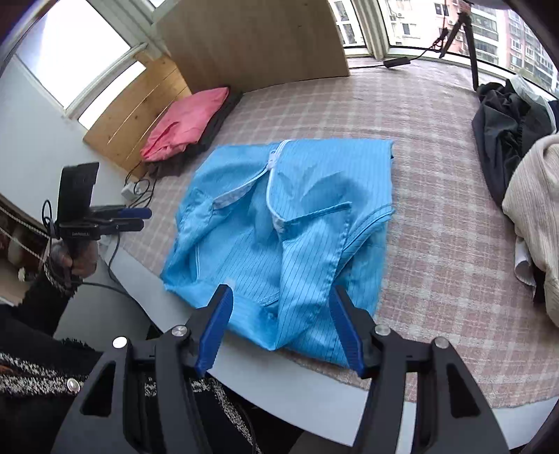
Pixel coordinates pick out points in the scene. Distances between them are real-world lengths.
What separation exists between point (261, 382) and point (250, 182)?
9.67 inches

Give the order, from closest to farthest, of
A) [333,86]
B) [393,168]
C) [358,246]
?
1. [358,246]
2. [393,168]
3. [333,86]

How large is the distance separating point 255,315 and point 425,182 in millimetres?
259

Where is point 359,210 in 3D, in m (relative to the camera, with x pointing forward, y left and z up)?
(0.192, -0.074, 0.021)

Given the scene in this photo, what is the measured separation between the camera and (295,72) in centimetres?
43.8

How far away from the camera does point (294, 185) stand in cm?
24.1

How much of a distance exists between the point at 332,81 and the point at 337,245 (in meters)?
0.43

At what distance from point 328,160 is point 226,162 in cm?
14.1

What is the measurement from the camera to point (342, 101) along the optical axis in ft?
1.14

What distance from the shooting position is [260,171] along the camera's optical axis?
0.879 ft

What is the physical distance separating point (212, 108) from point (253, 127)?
0.16 m

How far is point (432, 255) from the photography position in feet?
0.62

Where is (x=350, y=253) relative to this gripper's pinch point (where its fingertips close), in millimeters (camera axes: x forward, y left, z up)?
(57, -62, 18)

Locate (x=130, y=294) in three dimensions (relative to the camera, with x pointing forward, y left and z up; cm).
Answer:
(36.5, 32.0, -13.2)

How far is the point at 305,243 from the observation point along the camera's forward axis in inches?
7.91

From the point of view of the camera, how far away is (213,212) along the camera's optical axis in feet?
0.90

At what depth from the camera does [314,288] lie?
18.4 cm

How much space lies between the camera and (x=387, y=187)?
0.19 m

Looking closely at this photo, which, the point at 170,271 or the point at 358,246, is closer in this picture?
the point at 358,246

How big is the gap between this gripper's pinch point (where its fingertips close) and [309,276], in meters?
0.07

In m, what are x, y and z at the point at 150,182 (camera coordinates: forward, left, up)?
(0.529, 0.378, 0.147)

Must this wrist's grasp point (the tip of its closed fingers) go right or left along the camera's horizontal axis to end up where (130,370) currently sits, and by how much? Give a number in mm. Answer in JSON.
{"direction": "left", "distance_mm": 52}

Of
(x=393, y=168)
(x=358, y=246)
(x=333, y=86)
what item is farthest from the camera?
(x=333, y=86)

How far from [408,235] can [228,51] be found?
24.86 inches

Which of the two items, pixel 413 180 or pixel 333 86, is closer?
pixel 413 180

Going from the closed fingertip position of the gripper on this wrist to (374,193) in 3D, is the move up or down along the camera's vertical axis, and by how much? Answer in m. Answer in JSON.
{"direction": "up", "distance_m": 0.074}
